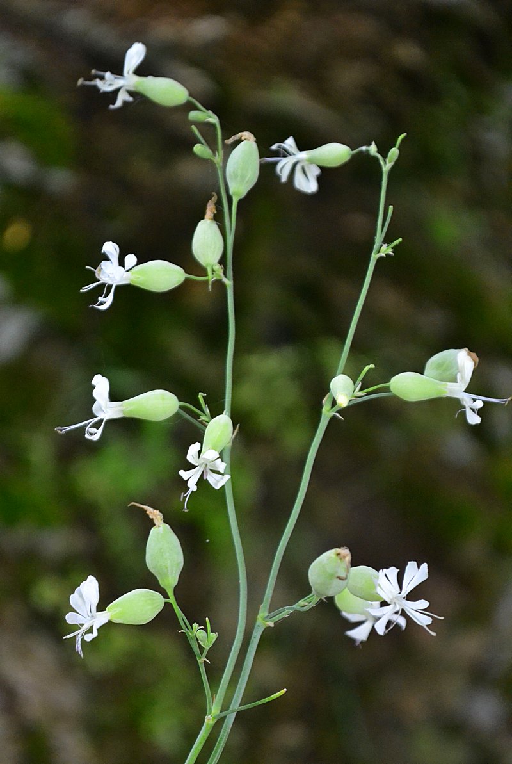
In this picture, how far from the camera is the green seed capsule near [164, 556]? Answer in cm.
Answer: Maybe 20.8 cm.
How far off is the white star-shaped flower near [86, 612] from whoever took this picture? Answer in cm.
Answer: The white star-shaped flower near [86, 612] sits about 20.7 cm away.
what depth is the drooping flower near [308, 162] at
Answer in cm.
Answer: Somewhere near 23.8 cm.
